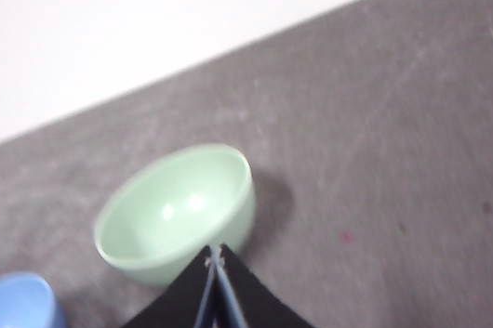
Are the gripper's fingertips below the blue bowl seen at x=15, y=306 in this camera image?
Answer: No.
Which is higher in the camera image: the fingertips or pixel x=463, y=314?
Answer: The fingertips.
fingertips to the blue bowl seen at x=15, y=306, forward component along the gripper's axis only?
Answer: 17.0 cm.
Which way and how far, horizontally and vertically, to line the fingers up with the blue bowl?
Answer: 16.5 cm to the left; 15.4 cm down.
